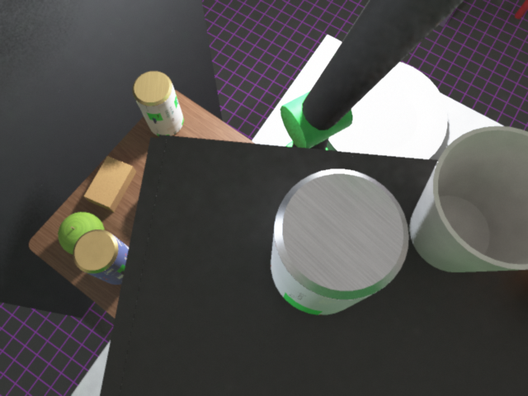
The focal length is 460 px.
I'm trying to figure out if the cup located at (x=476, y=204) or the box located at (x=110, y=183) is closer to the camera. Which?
the cup

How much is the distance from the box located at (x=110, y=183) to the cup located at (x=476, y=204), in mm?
620 millimetres

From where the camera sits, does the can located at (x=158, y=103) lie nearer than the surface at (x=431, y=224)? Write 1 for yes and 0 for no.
0

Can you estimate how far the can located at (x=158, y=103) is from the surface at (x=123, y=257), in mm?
254 millimetres

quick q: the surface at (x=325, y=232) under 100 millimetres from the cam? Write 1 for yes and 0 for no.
0

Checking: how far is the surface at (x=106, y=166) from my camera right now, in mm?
812 millimetres

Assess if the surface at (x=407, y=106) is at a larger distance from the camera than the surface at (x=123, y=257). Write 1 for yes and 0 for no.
1

